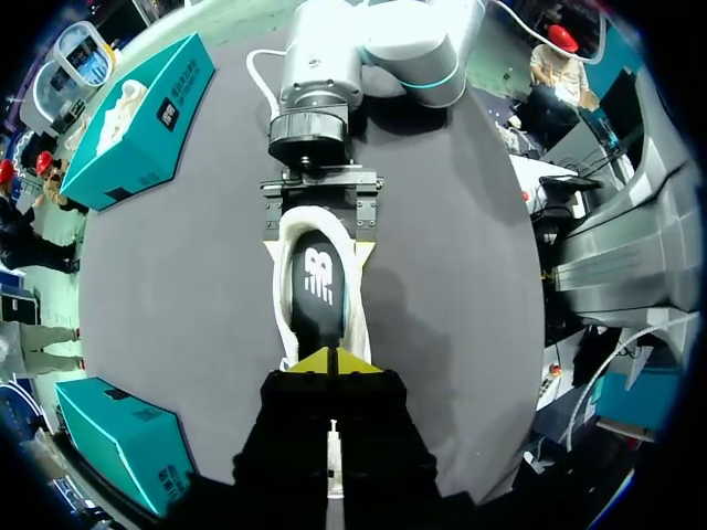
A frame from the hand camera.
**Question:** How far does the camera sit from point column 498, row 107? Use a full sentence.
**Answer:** Measured from the camera, point column 498, row 107 is 124.1 cm away.

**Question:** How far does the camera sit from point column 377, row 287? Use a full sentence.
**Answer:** Measured from the camera, point column 377, row 287 is 28.2 cm away.

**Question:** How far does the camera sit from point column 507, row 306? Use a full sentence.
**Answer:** Measured from the camera, point column 507, row 306 is 27.2 cm away.

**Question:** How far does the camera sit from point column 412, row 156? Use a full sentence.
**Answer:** Measured from the camera, point column 412, row 156 is 31.4 cm away.

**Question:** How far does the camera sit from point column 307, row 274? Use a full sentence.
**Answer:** Measured from the camera, point column 307, row 274 is 24.5 cm away.

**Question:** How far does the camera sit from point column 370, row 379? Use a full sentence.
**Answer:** Measured from the camera, point column 370, row 379 is 7.9 cm away.

